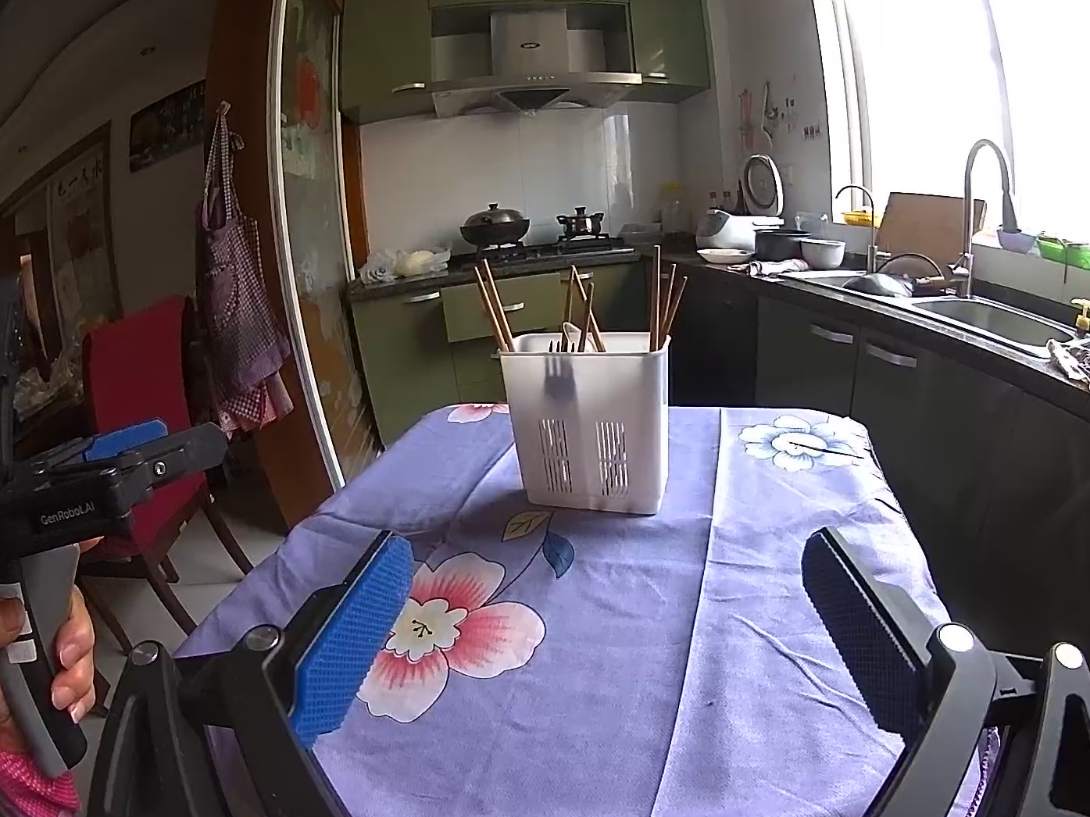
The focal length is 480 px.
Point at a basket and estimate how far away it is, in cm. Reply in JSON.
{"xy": [586, 413], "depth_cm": 41.0}
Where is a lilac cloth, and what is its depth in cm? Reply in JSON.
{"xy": [685, 741], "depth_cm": 22.6}
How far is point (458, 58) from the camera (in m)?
1.90
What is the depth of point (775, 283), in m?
1.16
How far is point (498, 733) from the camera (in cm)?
23.7
